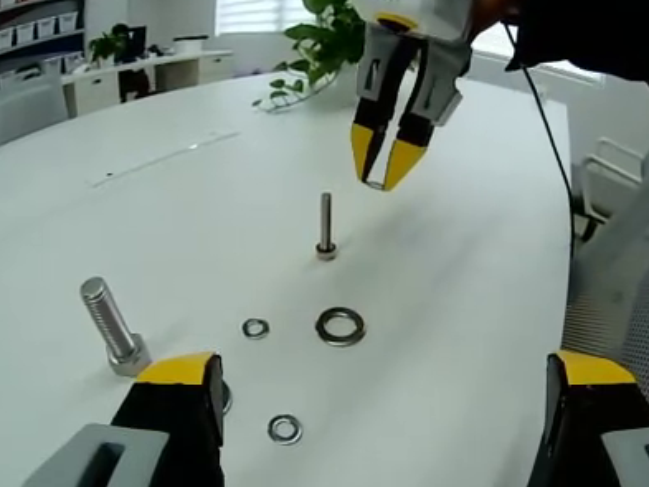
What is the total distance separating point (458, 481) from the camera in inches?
5.82

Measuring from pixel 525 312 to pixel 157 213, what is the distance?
1.279 ft

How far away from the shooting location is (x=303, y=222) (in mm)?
366

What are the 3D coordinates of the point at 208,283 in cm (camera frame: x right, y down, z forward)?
(-9.8, 3.4, 28.3)

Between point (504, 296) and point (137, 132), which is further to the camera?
point (137, 132)

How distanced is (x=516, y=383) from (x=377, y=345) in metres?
0.101

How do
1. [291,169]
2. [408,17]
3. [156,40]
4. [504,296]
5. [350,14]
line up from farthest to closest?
[156,40] > [350,14] > [291,169] > [504,296] > [408,17]

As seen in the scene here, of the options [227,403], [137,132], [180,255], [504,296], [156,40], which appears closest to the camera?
[227,403]

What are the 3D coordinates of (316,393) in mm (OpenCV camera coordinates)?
(-7, 93, 202)

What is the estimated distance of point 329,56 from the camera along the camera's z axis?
759mm

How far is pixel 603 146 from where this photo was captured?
1226mm

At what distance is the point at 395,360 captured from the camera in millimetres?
223

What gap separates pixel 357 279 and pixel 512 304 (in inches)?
5.32

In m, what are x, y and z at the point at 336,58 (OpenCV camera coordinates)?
(0.018, -0.445, 0.761)

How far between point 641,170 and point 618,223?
1.449 meters

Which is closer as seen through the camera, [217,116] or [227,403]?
[227,403]

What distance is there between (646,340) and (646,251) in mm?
88

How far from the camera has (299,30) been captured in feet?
2.404

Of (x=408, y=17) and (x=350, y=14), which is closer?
(x=408, y=17)

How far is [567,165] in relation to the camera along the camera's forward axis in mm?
554

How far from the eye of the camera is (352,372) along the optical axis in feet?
0.708

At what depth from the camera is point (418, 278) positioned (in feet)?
0.966

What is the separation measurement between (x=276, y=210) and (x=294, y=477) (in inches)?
11.12
